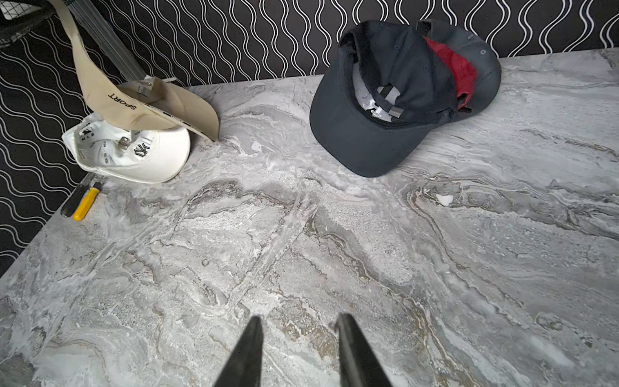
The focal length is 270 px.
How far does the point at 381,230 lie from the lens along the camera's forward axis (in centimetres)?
39.6

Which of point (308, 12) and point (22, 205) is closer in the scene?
point (308, 12)

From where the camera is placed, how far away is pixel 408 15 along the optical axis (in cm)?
51.9

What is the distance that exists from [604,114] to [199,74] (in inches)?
34.11

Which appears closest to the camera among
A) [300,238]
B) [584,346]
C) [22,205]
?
[584,346]

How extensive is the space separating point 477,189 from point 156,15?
80.3cm

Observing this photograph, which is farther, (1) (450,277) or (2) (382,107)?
(2) (382,107)

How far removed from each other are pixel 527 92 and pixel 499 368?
40.5 cm

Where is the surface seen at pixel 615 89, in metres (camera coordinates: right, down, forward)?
(0.465, -0.149, 0.418)

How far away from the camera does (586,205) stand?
0.344 metres

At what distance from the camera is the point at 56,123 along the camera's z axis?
26.50 inches

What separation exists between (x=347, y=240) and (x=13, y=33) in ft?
1.850

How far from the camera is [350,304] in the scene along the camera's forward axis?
35.4 centimetres

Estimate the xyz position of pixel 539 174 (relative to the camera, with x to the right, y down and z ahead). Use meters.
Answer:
(0.313, -0.026, 0.380)

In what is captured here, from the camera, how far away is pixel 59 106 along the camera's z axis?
0.676m

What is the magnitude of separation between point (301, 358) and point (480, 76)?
475mm

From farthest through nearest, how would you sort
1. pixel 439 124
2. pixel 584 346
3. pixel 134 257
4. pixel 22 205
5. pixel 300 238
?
pixel 22 205, pixel 134 257, pixel 300 238, pixel 439 124, pixel 584 346

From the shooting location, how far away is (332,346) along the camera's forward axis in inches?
13.19

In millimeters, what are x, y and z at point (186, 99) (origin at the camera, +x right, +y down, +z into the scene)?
(-265, -190, 570)

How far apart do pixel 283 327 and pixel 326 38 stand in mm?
546

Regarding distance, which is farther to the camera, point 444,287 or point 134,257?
point 134,257

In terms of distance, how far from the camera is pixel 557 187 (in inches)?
14.37

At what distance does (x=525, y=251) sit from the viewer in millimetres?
335
